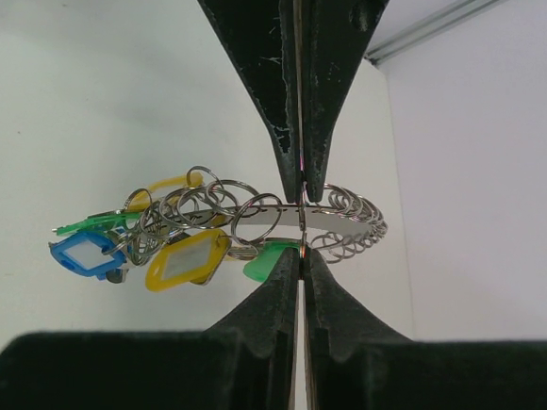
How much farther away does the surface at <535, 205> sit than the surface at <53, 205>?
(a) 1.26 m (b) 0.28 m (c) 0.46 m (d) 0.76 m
b
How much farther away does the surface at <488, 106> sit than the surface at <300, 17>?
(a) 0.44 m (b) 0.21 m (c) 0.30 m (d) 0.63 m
d
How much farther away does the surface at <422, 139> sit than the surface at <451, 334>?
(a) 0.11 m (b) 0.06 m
a
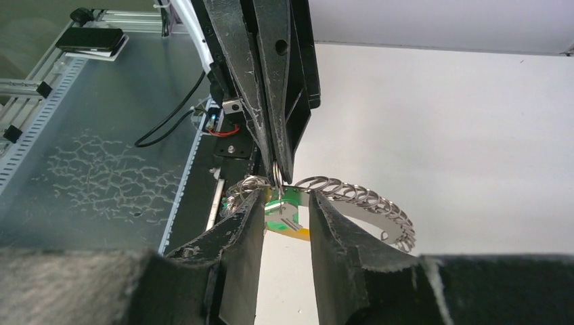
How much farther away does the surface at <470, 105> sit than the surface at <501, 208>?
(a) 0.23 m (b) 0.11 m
b
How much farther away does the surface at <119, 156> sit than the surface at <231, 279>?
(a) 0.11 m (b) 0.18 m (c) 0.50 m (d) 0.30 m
c
